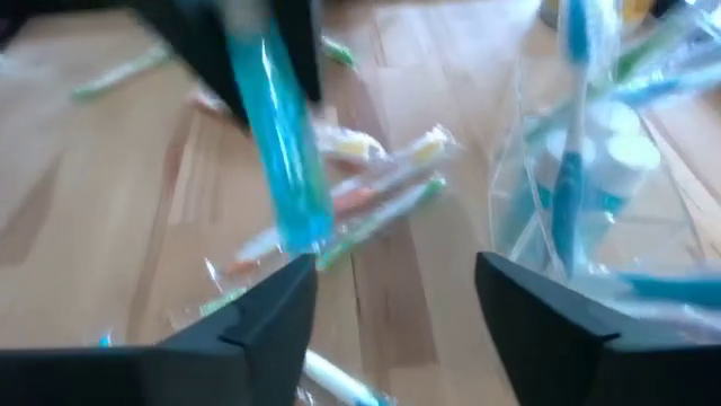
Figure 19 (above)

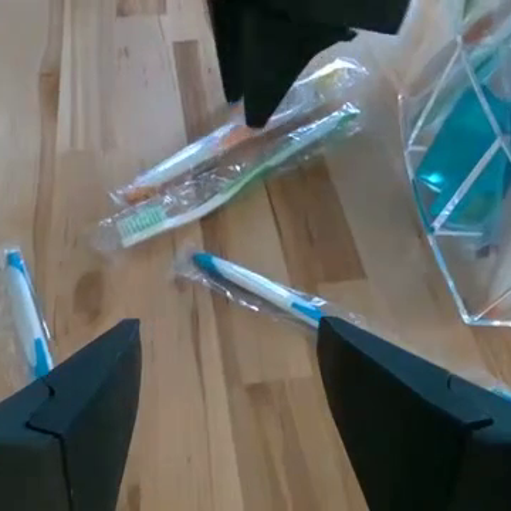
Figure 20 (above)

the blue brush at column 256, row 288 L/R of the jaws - Right.
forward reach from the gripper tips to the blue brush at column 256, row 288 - 13 cm.
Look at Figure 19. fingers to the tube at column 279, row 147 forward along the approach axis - 2 cm.
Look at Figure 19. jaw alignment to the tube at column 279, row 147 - 4 cm left and 3 cm up.
